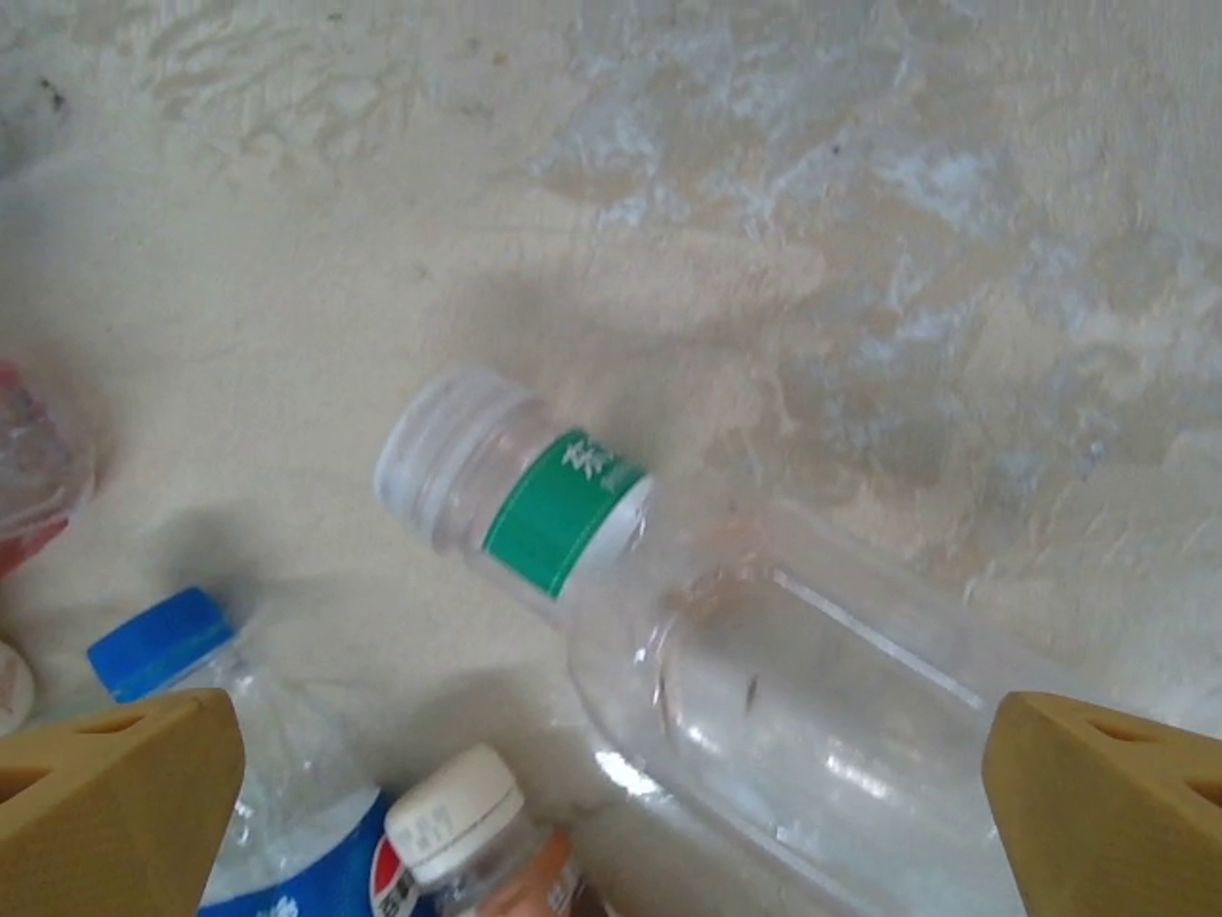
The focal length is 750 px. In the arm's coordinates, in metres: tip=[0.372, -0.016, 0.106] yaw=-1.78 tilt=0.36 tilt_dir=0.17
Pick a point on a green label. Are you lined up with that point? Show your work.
Green label: pixel (568, 512)
Going straight down, the gripper lands at: (667, 541)
Gap right in the image ≈ -0.016 m
Gap up in the image ≈ 0.015 m
Image right, in the arm's axes = (cos(yaw), sin(yaw)) = (cos(-1.78), sin(-1.78)) = (-0.208, -0.978)
Image up, in the arm's axes = (-sin(yaw), cos(yaw)) = (0.978, -0.208)
Move = gap right × image right + gap up × image up = -0.016 × (-0.208, -0.978) + 0.015 × (0.978, -0.208) = (0.018, 0.013) m
New position = tip + move = (0.372, -0.016) + (0.018, 0.013) = (0.390, -0.003) m
Distance to move = √(0.018² + 0.013²) = 0.022 m
Lined up (within 0.02 m)? 0.022 ≥ 0.02, so no
